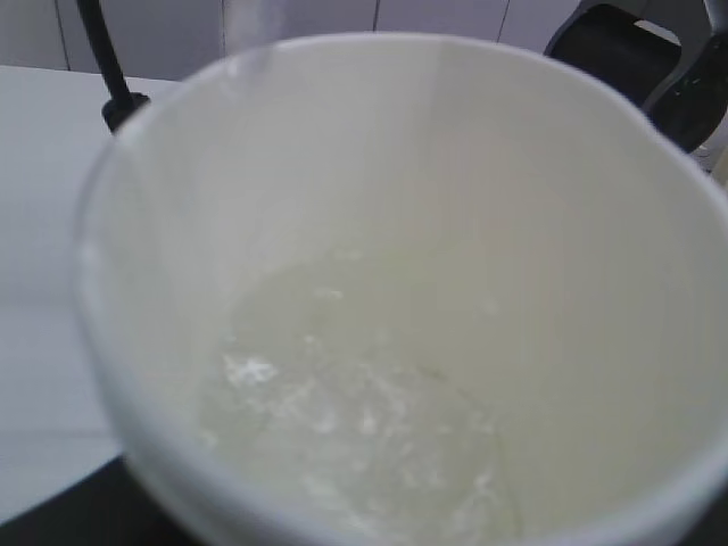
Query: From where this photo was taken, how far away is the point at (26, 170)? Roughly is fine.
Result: about 457 millimeters
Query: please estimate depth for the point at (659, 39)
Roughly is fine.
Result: about 273 millimeters
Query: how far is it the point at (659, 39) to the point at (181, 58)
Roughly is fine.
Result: about 1167 millimeters
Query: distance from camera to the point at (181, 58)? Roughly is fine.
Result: about 1250 millimeters
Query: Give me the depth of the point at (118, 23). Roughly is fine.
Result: about 1194 millimeters
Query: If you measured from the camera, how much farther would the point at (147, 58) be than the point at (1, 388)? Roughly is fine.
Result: about 940 millimeters
